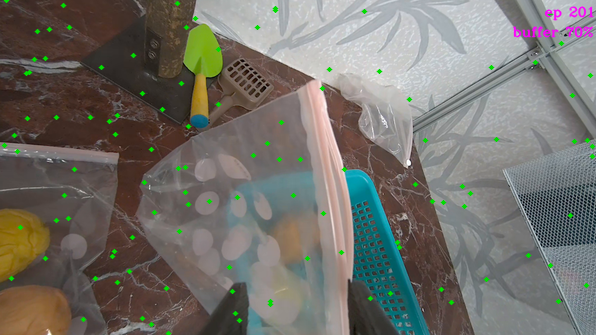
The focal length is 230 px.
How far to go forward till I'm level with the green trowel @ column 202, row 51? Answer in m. about 0.398 meters
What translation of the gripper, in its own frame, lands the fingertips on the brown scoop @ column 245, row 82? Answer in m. 0.100 meters left, 0.017 meters up, 0.395 meters forward
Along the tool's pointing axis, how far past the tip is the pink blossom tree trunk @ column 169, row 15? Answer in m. about 0.265 meters
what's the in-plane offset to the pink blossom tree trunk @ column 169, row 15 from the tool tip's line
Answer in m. 0.156 meters left, 0.111 meters up
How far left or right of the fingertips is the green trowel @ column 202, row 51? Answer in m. 0.173 meters left
